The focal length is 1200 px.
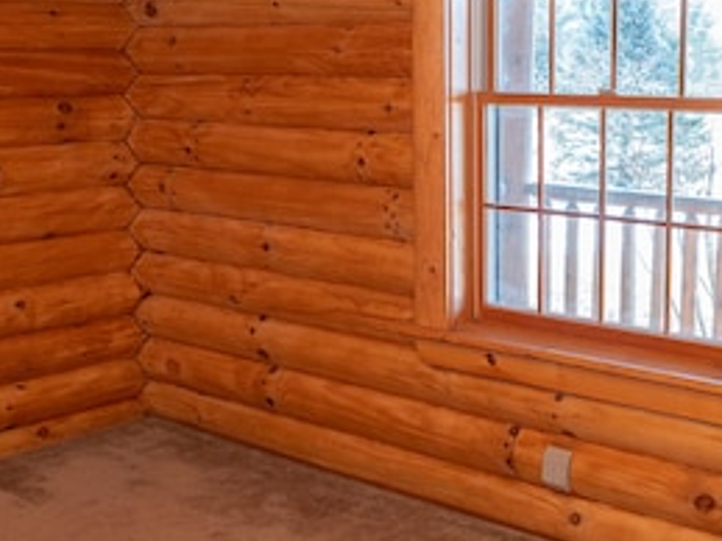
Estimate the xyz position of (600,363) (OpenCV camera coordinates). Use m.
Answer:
(0.74, 0.29, 3.69)

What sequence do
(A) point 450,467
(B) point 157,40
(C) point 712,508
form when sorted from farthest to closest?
(B) point 157,40 > (A) point 450,467 > (C) point 712,508

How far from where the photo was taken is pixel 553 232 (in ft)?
13.2

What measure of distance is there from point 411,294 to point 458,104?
71cm

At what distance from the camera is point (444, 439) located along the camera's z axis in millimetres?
4240

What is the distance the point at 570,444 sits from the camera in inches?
152

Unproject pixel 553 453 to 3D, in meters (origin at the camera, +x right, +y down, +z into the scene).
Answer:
(0.62, 0.59, 3.88)

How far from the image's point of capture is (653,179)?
3712mm

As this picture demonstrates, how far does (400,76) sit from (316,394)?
130 centimetres

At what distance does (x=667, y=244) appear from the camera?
369 centimetres

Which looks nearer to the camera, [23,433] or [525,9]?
[525,9]

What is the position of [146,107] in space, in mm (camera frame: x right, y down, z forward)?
(-926, -707, 5175)

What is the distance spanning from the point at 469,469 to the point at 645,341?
0.83m

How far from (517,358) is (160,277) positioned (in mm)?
1932

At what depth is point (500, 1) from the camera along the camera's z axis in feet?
13.1

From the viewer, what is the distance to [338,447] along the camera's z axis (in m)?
4.62

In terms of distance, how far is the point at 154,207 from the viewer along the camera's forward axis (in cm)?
523

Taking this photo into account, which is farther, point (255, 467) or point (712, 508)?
point (255, 467)

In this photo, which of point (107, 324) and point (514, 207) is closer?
point (514, 207)

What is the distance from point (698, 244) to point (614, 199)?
11.7 inches

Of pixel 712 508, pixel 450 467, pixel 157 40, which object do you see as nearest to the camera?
pixel 712 508

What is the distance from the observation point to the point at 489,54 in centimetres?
404

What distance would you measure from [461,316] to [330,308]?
60 centimetres
